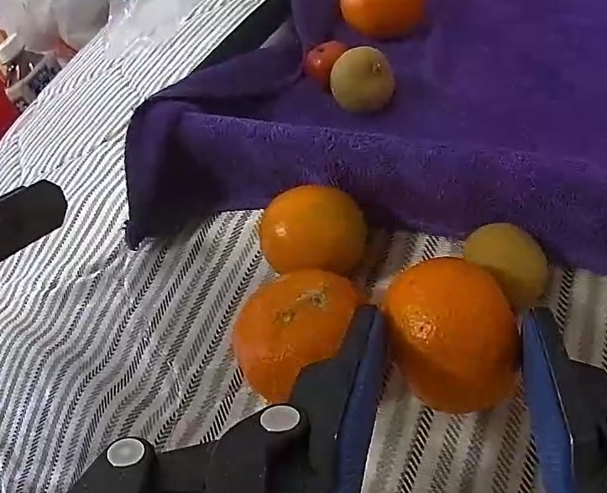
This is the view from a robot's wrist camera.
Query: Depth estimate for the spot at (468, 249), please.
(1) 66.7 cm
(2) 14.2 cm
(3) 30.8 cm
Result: 2
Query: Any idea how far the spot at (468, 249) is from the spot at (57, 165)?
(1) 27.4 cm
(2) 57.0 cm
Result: 1
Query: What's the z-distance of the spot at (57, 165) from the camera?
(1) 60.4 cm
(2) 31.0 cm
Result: 2
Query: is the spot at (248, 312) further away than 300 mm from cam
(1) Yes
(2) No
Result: 2
